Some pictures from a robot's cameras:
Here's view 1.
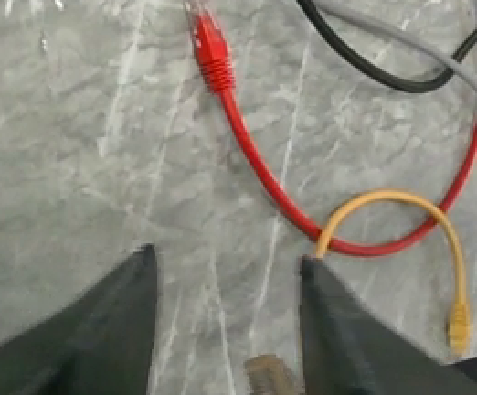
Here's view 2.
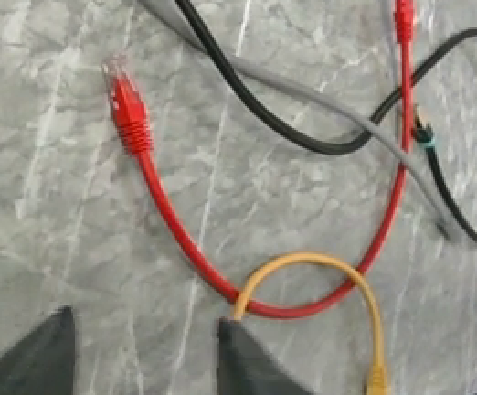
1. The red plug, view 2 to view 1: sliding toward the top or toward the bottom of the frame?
toward the top
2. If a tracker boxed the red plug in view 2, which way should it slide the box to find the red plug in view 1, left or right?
right
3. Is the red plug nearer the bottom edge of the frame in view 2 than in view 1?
yes
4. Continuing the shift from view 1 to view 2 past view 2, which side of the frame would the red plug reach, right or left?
left
